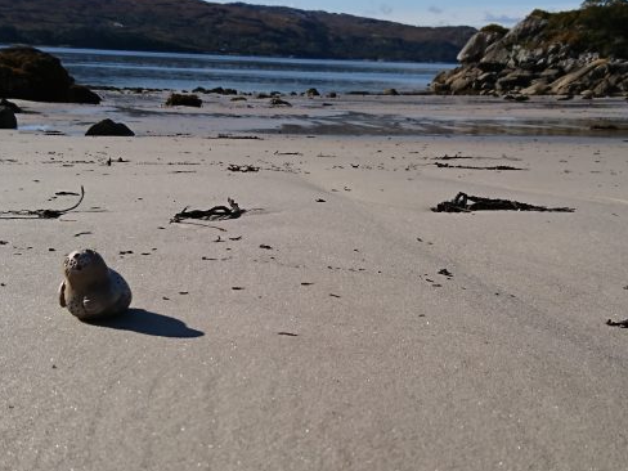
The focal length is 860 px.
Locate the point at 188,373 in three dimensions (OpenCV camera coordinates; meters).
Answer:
(-0.35, 0.39, 2.44)

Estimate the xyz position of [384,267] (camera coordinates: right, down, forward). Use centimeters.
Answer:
(32, 14, 389)

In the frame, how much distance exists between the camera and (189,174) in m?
7.55

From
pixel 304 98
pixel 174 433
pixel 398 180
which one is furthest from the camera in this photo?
pixel 304 98

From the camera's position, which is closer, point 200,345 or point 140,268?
point 200,345

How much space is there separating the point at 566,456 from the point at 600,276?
6.88 ft

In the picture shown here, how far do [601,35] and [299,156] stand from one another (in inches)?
1795

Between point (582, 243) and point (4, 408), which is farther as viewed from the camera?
point (582, 243)

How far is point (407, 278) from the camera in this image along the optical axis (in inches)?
145

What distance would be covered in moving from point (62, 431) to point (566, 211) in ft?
14.5

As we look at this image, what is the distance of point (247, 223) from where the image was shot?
487 cm

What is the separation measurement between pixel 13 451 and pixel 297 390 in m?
0.74

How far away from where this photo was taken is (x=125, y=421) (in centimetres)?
213

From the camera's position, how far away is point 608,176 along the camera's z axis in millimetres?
8529

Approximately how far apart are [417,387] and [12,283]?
1.76 m

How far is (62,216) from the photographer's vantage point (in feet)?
16.3

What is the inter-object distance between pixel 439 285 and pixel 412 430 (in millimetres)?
1538

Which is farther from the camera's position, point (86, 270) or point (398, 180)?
point (398, 180)

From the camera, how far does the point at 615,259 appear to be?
430 centimetres

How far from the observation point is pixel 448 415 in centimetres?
221

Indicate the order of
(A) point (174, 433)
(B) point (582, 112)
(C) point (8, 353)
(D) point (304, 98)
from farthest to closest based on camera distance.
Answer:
(D) point (304, 98)
(B) point (582, 112)
(C) point (8, 353)
(A) point (174, 433)

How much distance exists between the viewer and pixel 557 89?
39405mm

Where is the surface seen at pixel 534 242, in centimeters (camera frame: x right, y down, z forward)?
(120, 4, 462)
